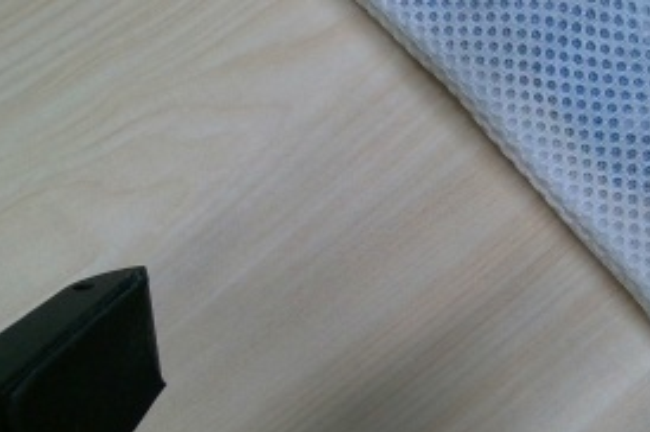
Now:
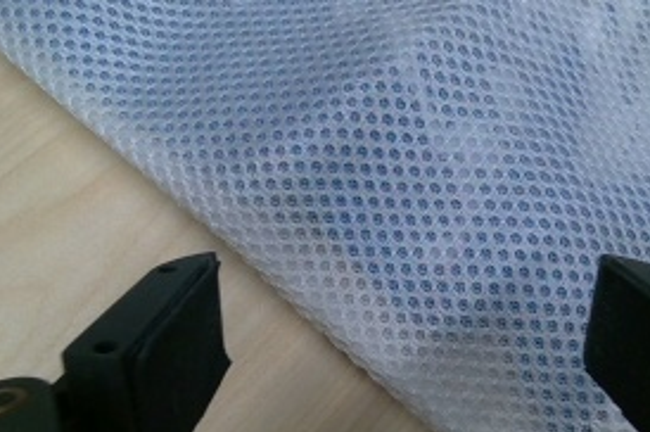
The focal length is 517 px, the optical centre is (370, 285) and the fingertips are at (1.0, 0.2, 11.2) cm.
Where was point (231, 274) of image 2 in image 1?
[444, 117]
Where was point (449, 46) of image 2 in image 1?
out of view
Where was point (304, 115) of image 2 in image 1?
out of view
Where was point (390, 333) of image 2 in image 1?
[585, 180]
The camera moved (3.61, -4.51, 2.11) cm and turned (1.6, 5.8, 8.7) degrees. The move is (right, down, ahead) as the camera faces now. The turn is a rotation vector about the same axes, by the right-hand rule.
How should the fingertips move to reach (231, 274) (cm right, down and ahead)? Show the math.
In image 1: (444, 117)
Lens distortion: small
Without the rotation = (444, 117) rotated by (-1.6, -5.8, -8.7) degrees = (366, 129)
Shift in y = 129 − 274 = -145 px
Pixels from centre = 129 − 285 = -156 px
Depth = (focal length × move down − pixels from centre × move ahead) ÷ shift = (517 × (-4.51) − (-156) × 2.11) ÷ (-145) = (-2331.67 − (-329.16)) ÷ (-145) = -2002.51 ÷ (-145) = 13.8 cm
Right of the camera = (x − centre x) × depth ÷ focal length = (231 − 370) × 13.8 ÷ 517 = -3.7 cm
Down from the camera = (y − centre y) × depth ÷ focal length = (274 − 285) × 13.8 ÷ 517 = -0.3 cm
Offset = (right, down, depth) − fingertips = (-3.7, -0.3, 13.8) − (1.0, 0.2, 11.2) = (-4.7, -0.5, 2.6) cm
Is that point where the fingertips would close? no
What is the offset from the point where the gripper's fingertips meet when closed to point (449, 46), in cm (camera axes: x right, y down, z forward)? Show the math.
In image 1: out of view, so can't triangulate
Depth ≈ 14.6 cm
Right of the camera = (x − centre x) × depth ÷ focal length = (449 − 370) × 14.6 ÷ 517 = 2.2 cm
Down from the camera = (y − centre y) × depth ÷ focal length = (46 − 285) × 14.6 ÷ 517 = -6.7 cm
Offset = (right, down, depth) − fingertips = (2.2, -6.7, 14.6) − (1.0, 0.2, 11.2) = (1.2, -6.9, 3.4) cm
Is that point where the fingertips would close? no
